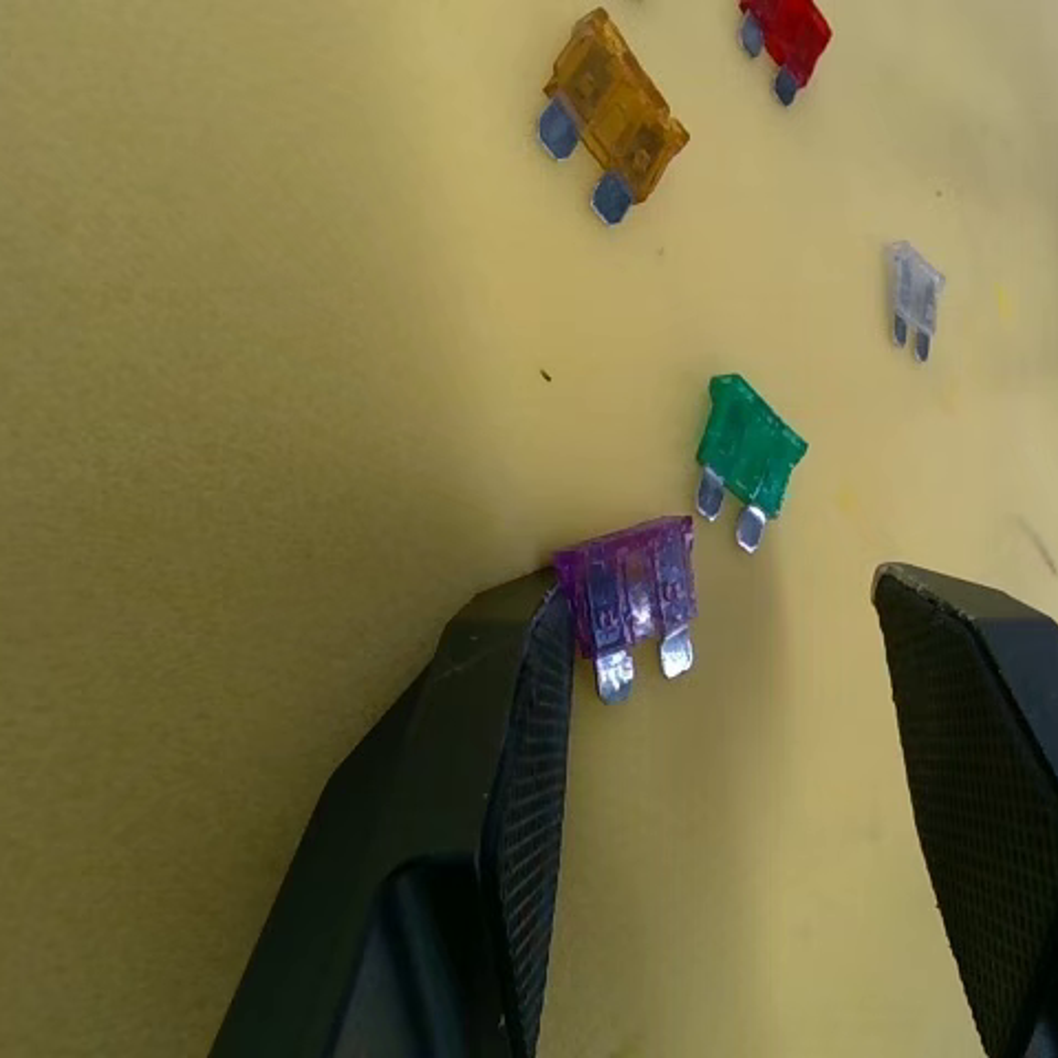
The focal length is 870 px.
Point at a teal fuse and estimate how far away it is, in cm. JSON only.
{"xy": [750, 450], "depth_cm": 11.9}
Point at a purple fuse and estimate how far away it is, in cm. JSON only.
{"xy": [629, 583], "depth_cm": 9.5}
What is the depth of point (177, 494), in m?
0.07
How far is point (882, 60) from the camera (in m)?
0.17
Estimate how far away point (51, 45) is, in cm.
6.7
